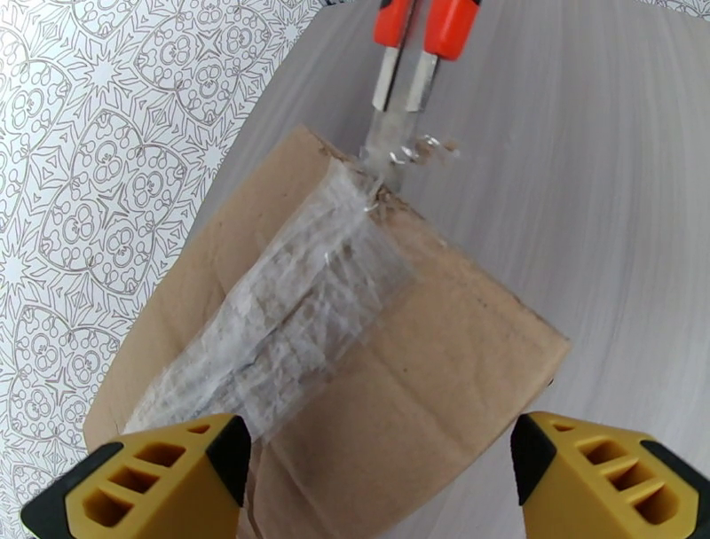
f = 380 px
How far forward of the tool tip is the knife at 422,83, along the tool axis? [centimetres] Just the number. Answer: 5.1
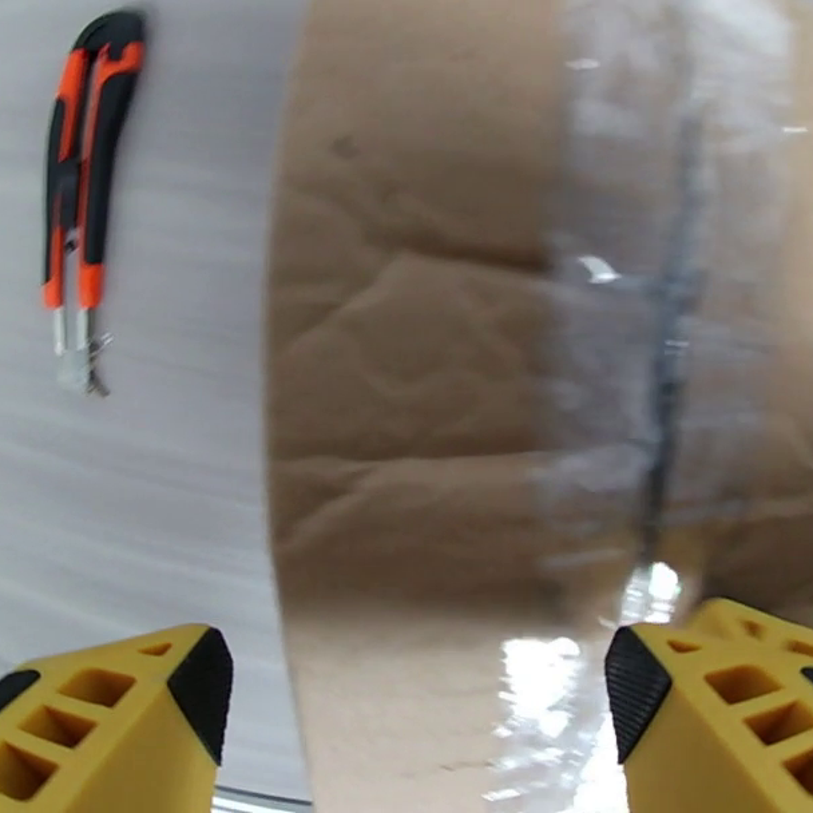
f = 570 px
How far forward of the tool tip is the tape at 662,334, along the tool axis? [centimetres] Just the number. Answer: 2.7
